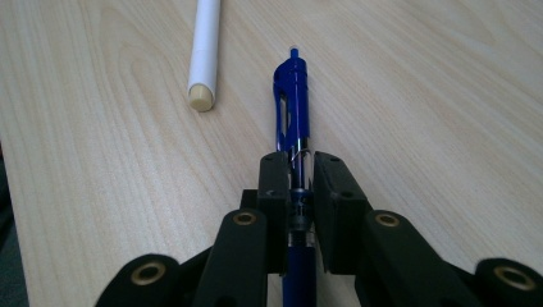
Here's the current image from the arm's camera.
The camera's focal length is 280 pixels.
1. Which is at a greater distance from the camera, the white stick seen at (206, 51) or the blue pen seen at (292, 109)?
the white stick
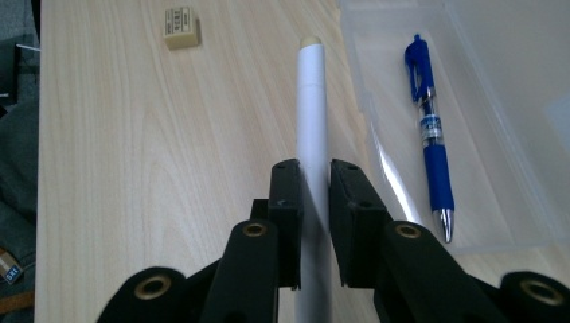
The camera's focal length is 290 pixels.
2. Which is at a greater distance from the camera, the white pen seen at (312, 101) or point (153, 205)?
point (153, 205)
